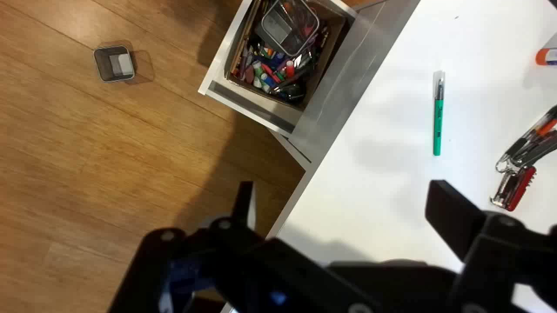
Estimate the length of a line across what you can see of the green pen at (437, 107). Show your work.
Actual span ≈ 12.8 cm
Edge pixels: (435, 155), (440, 73)
Span in pixels = √((440 − 435)² + (155 − 73)²) = 82 px
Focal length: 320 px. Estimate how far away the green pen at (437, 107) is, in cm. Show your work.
Distance = focal length × actual span ÷ span in pixels = 320 × 12.8 ÷ 82 = 50.0 cm
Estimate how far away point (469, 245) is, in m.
0.13
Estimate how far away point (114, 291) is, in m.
1.27
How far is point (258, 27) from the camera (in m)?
0.70
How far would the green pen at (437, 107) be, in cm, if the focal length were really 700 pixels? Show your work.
Distance = focal length × actual span ÷ span in pixels = 700 × 12.8 ÷ 82 = 109.3 cm
